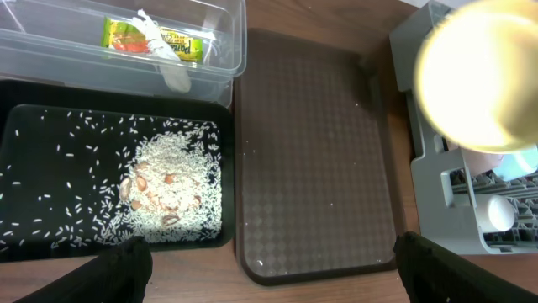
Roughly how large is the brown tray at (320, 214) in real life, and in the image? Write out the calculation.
Real size ≈ 40.3 cm
Edge pixels: (317, 44), (320, 278)
Size in pixels = √((320 − 317)² + (278 − 44)²) = 234 px
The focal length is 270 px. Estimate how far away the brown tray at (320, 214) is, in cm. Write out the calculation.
Depth = focal length × real size / size in pixels = 270 × 40.3 / 234 = 46.5 cm
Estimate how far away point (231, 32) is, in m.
0.373
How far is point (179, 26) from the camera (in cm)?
41.3
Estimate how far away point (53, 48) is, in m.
0.268
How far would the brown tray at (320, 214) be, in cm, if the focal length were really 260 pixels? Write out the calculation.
Depth = focal length × real size / size in pixels = 260 × 40.3 / 234 = 44.8 cm
